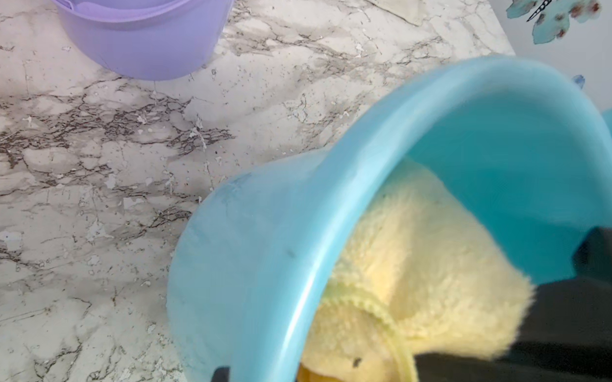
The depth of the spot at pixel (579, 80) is 64.2 cm.
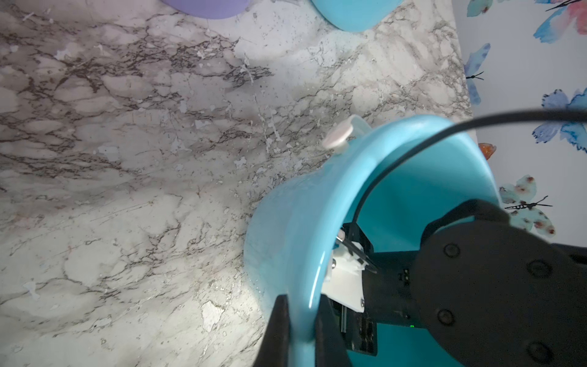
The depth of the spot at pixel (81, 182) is 18.6 cm.
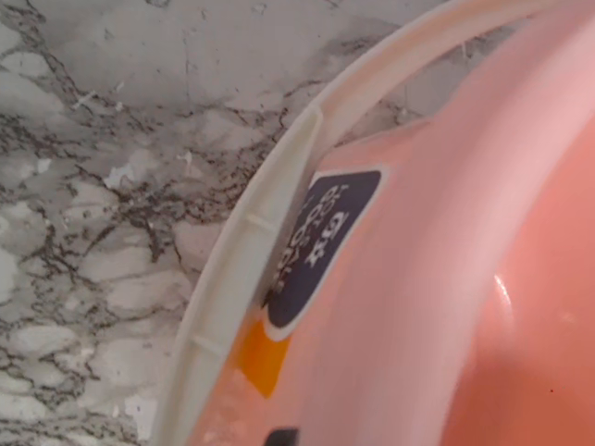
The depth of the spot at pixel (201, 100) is 28.2 cm.
